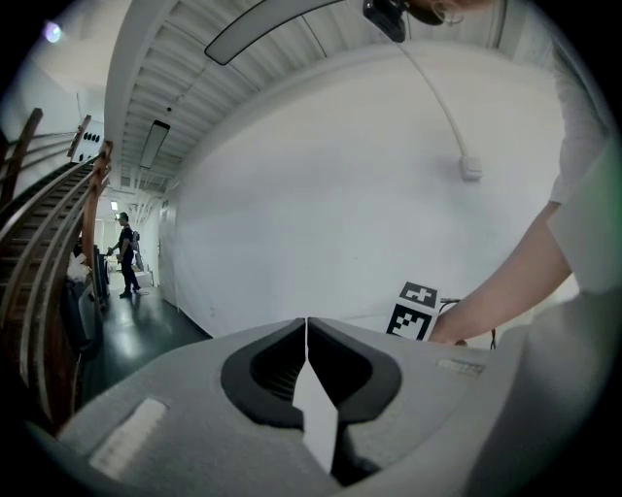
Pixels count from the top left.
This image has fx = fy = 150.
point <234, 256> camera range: 39.6in.
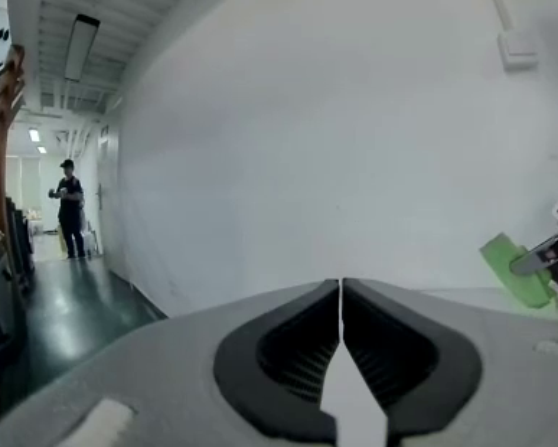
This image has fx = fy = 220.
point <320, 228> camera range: 26.1in.
